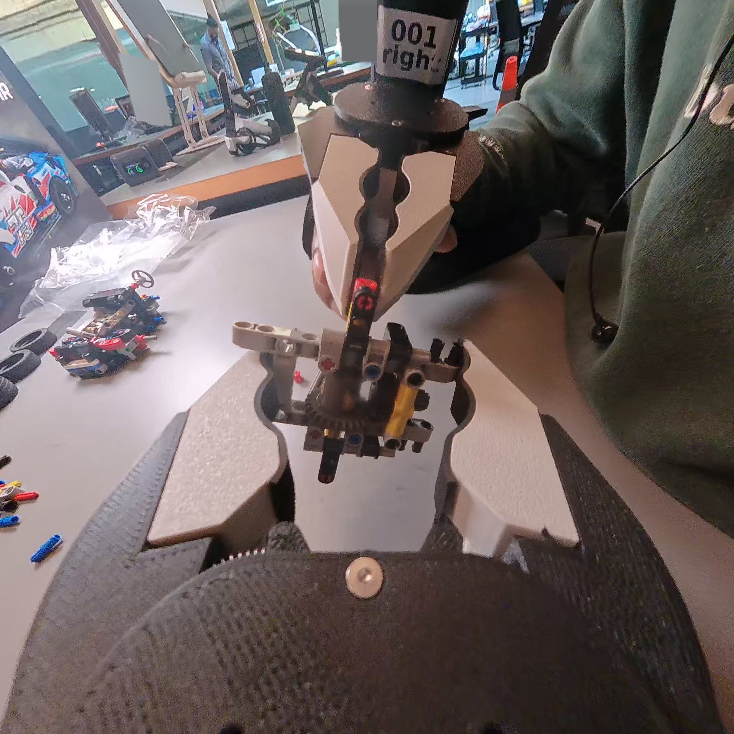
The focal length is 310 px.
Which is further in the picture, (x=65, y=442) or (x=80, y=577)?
(x=65, y=442)

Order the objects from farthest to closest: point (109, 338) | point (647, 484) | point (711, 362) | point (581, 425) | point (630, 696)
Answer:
point (109, 338) → point (581, 425) → point (647, 484) → point (711, 362) → point (630, 696)

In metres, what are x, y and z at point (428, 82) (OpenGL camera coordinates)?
(0.035, 0.163, -0.177)

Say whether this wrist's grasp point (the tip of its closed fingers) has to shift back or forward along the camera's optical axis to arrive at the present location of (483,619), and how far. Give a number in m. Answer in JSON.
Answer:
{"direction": "back", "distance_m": 0.107}

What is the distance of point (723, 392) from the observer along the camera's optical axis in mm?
125

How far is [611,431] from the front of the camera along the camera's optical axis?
0.168m

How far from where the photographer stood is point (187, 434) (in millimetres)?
81

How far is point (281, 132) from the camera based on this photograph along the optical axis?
75.7 cm

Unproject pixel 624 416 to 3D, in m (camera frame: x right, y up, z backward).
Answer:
(0.135, -0.026, -0.161)

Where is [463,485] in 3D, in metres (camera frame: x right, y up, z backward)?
(0.022, -0.027, -0.069)

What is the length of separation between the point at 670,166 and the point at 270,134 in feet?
2.560

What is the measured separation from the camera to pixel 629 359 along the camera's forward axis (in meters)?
0.158

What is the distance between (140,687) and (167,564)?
1.8cm

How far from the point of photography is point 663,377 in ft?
0.472

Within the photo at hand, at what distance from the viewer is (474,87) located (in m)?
3.879

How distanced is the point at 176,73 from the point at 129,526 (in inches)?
49.51

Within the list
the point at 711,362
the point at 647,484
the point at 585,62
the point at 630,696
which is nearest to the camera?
the point at 630,696

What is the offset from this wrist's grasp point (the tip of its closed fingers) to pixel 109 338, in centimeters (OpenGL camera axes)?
(-26.1, 1.4, -15.9)

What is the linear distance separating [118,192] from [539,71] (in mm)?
1174

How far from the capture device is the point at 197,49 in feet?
13.278

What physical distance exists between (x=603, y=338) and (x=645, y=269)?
1.64 inches

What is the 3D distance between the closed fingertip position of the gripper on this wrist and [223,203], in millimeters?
621

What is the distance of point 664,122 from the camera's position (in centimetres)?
16.0

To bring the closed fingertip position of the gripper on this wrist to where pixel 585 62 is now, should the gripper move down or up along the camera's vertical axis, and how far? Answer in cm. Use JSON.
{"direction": "up", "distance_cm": 22.3}

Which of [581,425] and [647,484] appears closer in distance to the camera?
[647,484]

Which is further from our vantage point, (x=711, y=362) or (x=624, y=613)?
(x=711, y=362)

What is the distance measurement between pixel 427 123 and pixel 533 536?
18.7 cm
